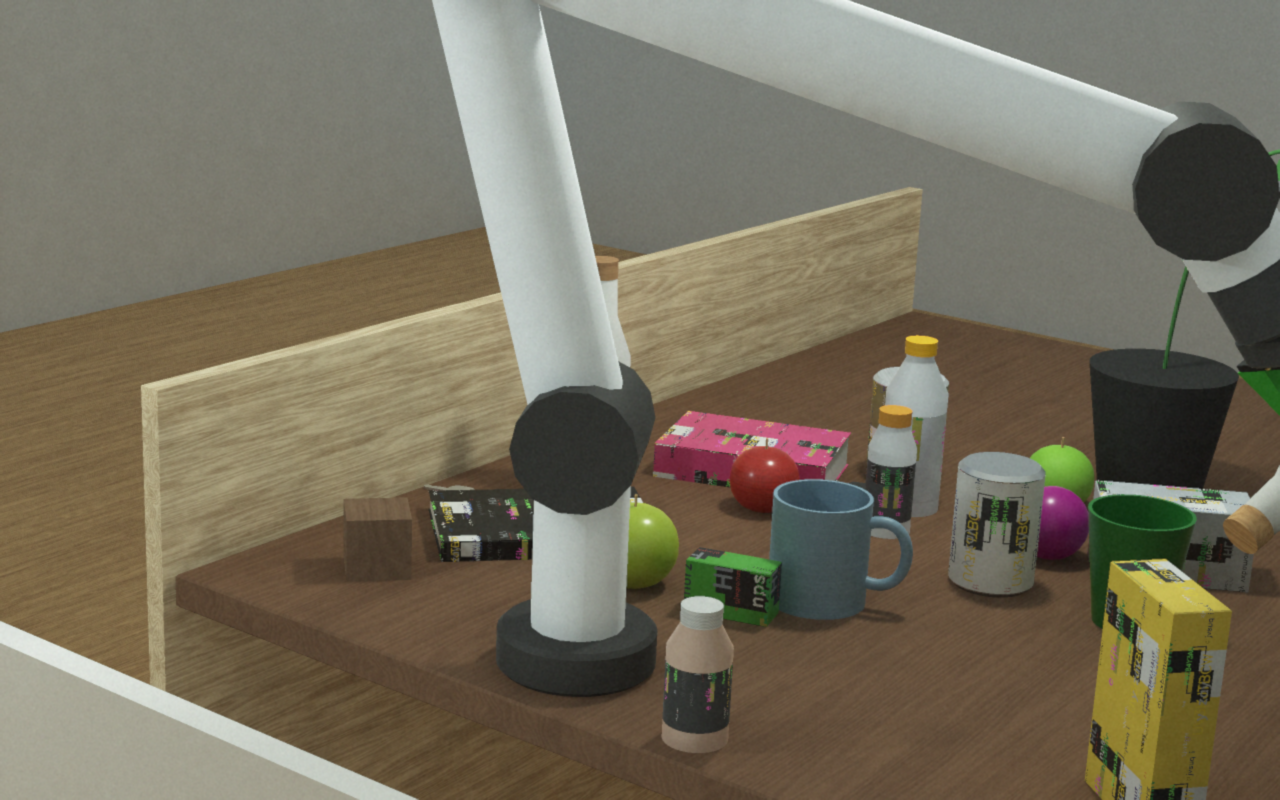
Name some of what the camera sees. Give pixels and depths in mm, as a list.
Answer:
- bottle [892,468]: 1823 mm
- can [996,524]: 1694 mm

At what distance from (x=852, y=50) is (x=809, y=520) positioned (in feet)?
1.429

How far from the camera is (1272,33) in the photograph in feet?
15.459

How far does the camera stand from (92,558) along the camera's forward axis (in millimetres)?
3460

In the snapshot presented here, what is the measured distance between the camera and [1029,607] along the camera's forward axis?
1.699 meters

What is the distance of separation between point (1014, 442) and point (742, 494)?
408 mm

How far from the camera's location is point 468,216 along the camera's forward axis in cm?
614.1

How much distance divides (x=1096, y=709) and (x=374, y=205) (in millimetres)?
4610

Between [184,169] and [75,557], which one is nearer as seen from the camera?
[75,557]

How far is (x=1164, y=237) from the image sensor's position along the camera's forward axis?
134.6 centimetres

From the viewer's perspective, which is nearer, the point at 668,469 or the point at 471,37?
the point at 471,37

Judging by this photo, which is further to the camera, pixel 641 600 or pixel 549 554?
pixel 641 600

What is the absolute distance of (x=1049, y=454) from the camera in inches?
75.48

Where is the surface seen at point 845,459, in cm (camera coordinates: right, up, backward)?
(20.9, -6.1, -203.4)

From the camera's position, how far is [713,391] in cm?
227.6

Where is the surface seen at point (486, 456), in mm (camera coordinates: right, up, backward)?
(-154, -57, -2006)

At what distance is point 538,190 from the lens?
4.630ft

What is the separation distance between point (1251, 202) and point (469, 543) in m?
0.736
